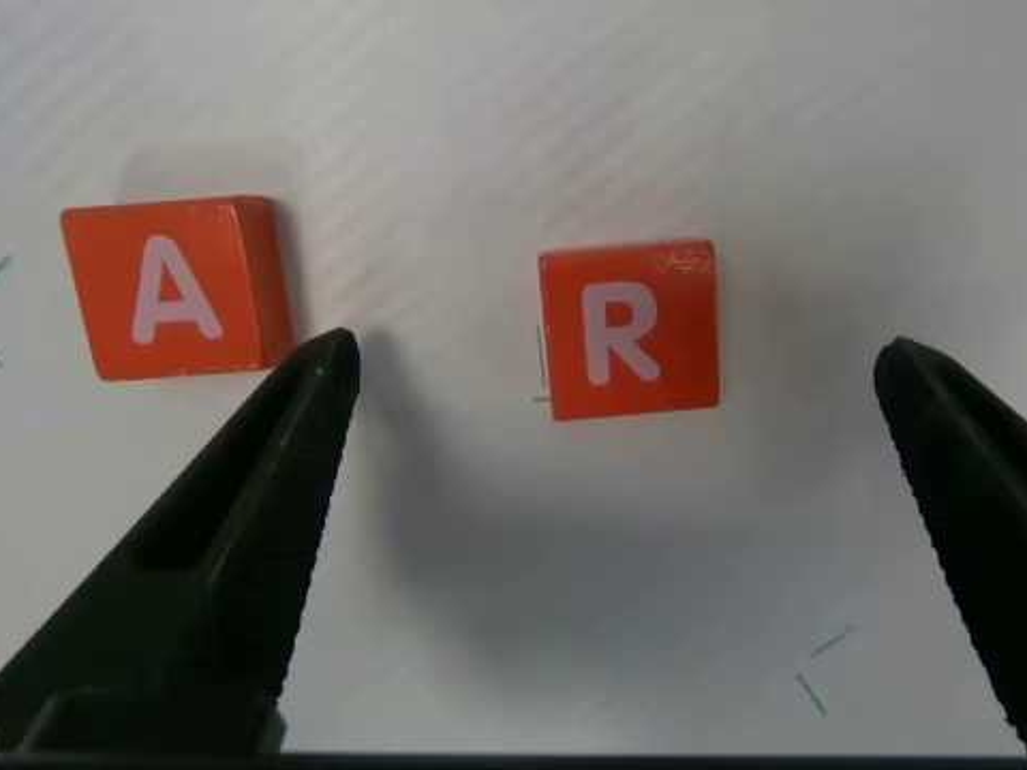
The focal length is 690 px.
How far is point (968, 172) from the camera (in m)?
0.128
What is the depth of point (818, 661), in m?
0.152
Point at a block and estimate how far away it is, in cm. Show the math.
Pixel: (174, 259)
Edge pixels: (171, 202), (185, 373)
Size in pixels = √((185 − 171)² + (373 − 202)²) = 172 px
Real size ≈ 2.8 cm
Distance from the camera = focal length × real size / size in pixels = 690 × 2.8 / 172 = 11.2 cm
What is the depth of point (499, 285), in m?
0.131
